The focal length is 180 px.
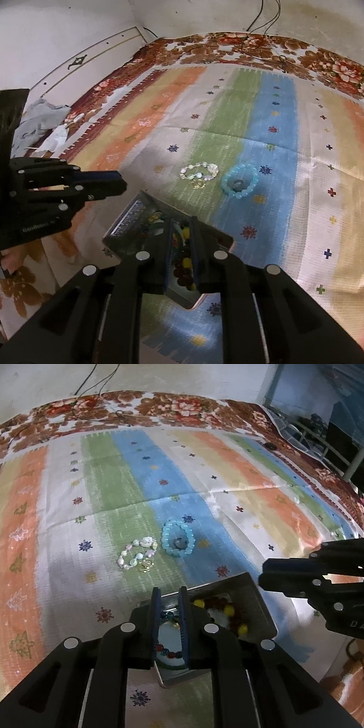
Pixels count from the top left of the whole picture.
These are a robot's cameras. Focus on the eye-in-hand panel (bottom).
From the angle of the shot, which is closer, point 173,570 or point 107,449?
point 173,570

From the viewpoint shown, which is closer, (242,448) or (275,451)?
(242,448)

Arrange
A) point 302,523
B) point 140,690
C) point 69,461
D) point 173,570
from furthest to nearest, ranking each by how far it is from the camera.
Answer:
point 302,523, point 69,461, point 173,570, point 140,690

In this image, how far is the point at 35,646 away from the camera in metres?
0.152

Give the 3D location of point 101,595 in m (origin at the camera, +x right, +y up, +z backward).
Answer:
(-0.109, -0.067, -0.227)

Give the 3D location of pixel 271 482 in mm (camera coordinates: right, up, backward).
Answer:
(299, 209, -533)

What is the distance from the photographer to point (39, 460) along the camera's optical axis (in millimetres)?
370

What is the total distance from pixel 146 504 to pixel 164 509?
0.117 feet

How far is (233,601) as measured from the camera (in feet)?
0.802

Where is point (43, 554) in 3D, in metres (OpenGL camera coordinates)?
(-0.220, -0.013, -0.233)

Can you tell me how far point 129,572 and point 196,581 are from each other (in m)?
0.102

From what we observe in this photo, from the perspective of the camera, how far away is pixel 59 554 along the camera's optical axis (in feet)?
0.794

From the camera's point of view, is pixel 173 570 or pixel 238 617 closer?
pixel 238 617

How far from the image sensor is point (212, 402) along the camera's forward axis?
32.46 inches

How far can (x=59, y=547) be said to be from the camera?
0.249 m

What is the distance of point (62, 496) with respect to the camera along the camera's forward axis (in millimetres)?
311

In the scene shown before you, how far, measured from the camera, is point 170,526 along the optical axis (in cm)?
32.5

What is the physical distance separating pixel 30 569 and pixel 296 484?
2.725 ft

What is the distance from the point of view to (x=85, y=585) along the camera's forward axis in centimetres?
22.8

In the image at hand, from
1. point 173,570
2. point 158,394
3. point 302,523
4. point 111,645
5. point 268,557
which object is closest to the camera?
point 111,645

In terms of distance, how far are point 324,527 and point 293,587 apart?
0.512 meters

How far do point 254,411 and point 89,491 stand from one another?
4.008 ft

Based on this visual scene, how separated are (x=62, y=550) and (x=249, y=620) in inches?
11.59
